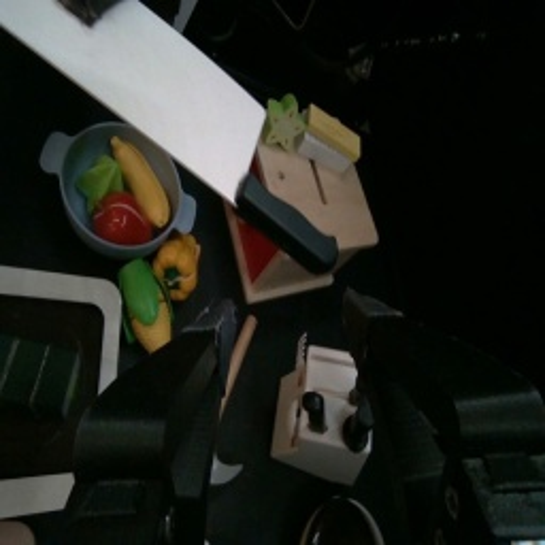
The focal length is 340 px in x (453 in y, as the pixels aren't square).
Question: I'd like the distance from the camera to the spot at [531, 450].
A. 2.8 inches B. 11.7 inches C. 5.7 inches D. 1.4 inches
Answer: A.

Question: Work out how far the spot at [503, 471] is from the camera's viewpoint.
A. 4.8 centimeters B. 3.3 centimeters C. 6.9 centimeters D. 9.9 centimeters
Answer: C.

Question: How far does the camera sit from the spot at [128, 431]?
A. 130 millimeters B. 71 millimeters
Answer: B.

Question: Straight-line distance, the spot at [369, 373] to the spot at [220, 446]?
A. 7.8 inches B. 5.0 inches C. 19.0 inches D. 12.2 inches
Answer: D.

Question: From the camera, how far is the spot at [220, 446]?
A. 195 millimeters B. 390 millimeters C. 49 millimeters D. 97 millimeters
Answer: B.

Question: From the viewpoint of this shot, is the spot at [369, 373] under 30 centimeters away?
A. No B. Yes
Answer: B.

